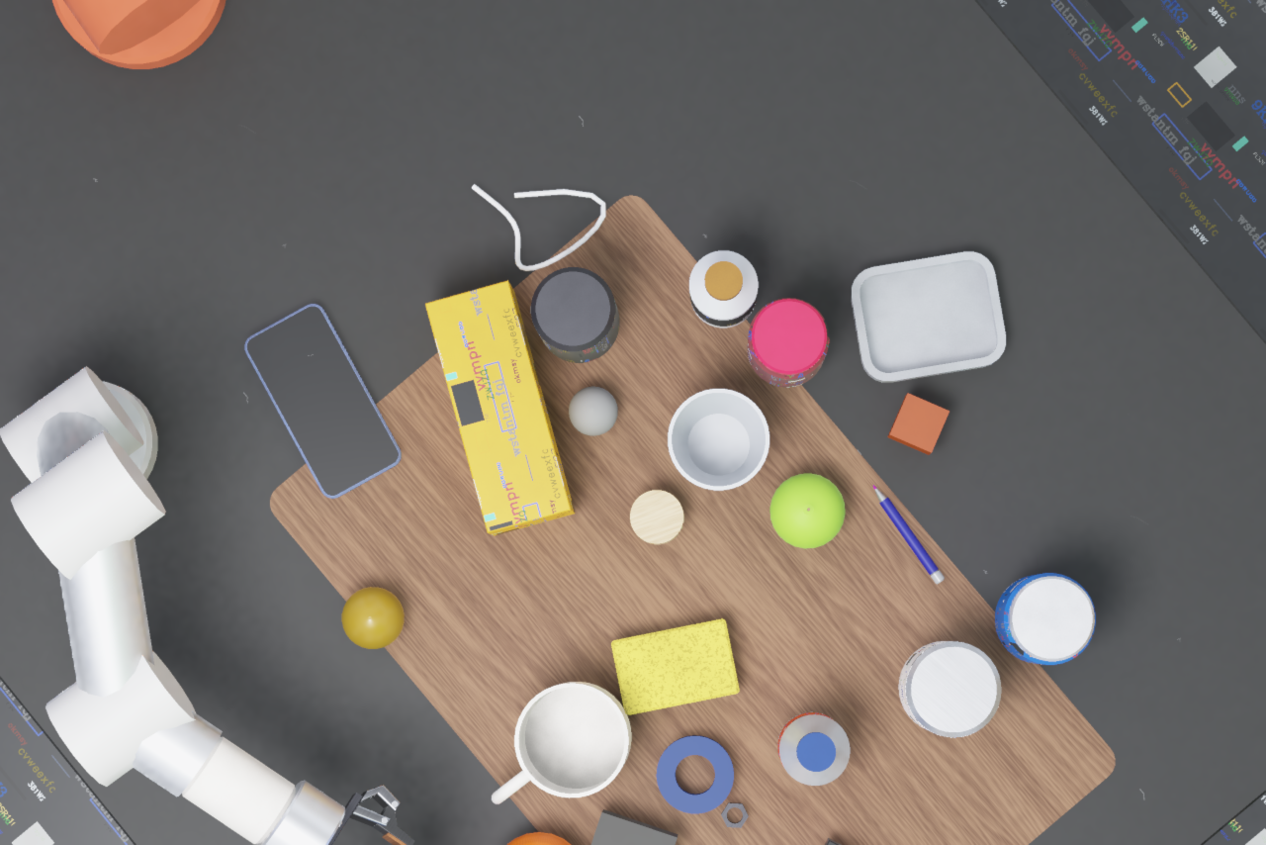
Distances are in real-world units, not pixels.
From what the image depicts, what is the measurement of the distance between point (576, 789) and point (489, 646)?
135 millimetres

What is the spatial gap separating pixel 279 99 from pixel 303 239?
11.7cm

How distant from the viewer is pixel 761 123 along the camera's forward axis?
274.8cm

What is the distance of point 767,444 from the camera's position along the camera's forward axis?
2653 millimetres

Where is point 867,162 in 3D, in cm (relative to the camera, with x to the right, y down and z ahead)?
(19.1, -21.1, 274.3)

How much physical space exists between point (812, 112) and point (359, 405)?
1.440 feet

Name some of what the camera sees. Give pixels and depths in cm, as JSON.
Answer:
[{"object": "phone", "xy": [322, 401], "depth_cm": 273.4}]

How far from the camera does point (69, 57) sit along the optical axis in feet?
9.073

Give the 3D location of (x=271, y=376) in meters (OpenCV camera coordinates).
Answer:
(-0.293, -0.037, 2.736)

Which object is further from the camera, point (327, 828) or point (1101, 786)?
point (1101, 786)

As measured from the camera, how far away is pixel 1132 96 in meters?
3.397

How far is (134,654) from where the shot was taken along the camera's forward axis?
97.74 inches

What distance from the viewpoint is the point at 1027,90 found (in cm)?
274.4

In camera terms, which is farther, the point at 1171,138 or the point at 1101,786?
the point at 1171,138

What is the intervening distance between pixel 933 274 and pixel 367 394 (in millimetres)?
469

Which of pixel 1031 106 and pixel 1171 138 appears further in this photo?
pixel 1171 138

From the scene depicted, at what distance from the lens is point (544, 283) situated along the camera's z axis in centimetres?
262.2

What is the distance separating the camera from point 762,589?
2.724 meters
